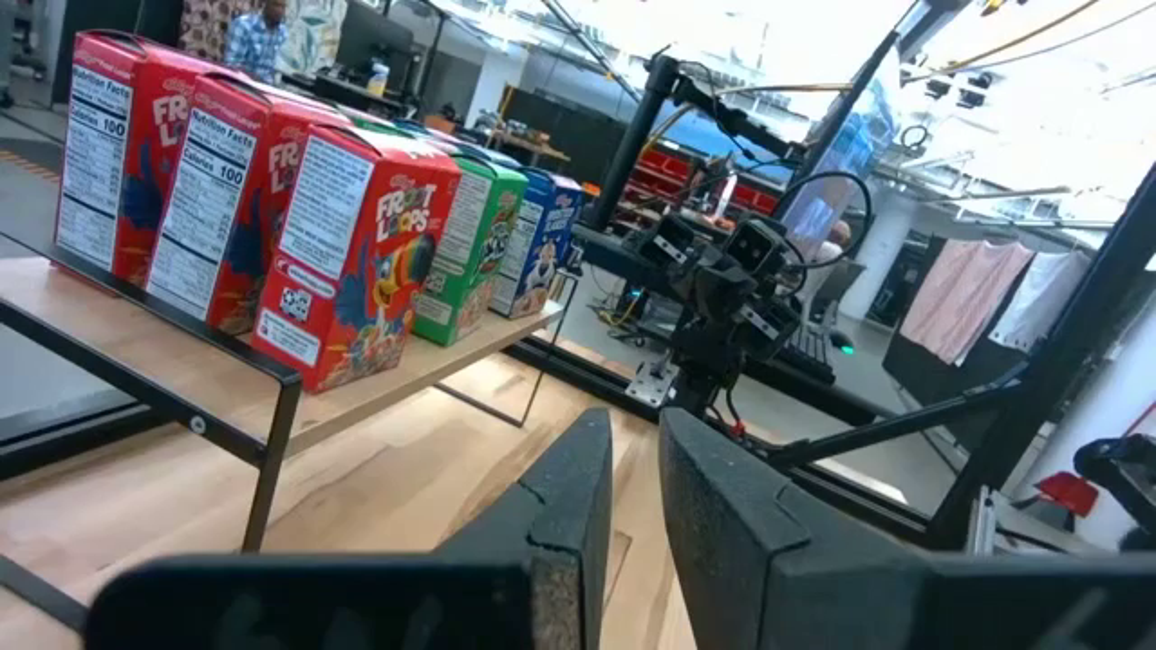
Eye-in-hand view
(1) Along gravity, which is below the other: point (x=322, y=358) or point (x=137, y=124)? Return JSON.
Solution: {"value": "point (x=322, y=358)"}
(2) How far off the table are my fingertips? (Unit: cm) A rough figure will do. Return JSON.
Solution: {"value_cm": 27}
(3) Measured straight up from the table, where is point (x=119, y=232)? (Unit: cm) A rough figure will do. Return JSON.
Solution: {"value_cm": 18}
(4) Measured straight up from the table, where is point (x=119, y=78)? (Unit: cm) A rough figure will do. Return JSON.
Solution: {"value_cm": 25}
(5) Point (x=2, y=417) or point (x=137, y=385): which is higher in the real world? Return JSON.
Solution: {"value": "point (x=137, y=385)"}
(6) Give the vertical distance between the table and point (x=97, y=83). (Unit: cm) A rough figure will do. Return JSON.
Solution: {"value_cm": 25}
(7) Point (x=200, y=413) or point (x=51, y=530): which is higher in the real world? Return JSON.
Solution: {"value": "point (x=200, y=413)"}
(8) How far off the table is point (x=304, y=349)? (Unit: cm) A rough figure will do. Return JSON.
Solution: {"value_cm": 17}
